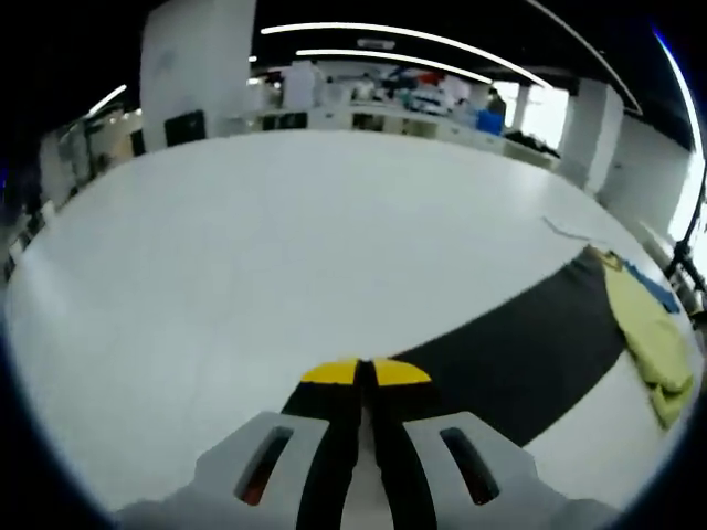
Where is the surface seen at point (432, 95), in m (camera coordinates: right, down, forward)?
(1.739, -4.079, 4.652)

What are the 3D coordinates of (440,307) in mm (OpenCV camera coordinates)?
(57, 36, 164)

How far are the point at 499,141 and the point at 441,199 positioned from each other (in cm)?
225.0

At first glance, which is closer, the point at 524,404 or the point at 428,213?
the point at 524,404

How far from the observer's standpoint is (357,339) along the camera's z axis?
5.48 inches

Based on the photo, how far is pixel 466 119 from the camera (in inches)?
86.54

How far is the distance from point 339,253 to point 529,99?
6312mm

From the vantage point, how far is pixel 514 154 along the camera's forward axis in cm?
196.8

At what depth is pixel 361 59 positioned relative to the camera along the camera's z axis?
4.335 meters

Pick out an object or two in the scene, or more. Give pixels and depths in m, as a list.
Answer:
- dark sleeve (529, 353): 0.128 m

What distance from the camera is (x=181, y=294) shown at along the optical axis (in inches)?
5.80

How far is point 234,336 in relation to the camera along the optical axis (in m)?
0.130

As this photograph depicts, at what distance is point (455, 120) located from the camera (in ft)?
7.746

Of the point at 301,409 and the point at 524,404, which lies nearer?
the point at 301,409

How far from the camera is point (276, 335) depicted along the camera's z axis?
13.5 cm

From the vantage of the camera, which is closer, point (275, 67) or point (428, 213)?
point (428, 213)

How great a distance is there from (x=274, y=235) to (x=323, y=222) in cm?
5.2

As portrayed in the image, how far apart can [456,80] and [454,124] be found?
4.371 metres
